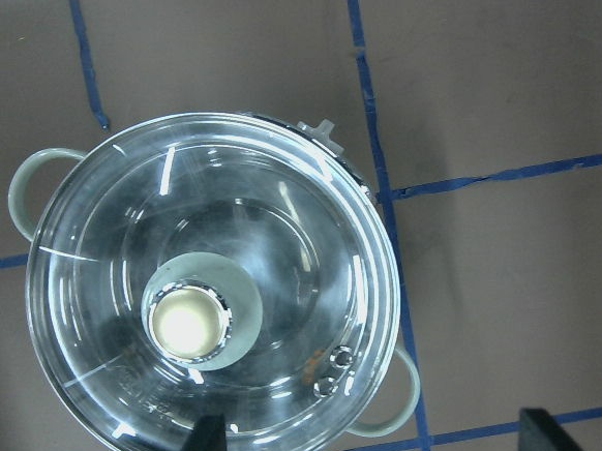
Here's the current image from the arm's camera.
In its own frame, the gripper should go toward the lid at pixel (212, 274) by 80 mm to the left and 34 mm up.
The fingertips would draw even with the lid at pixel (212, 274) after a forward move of 113 mm.
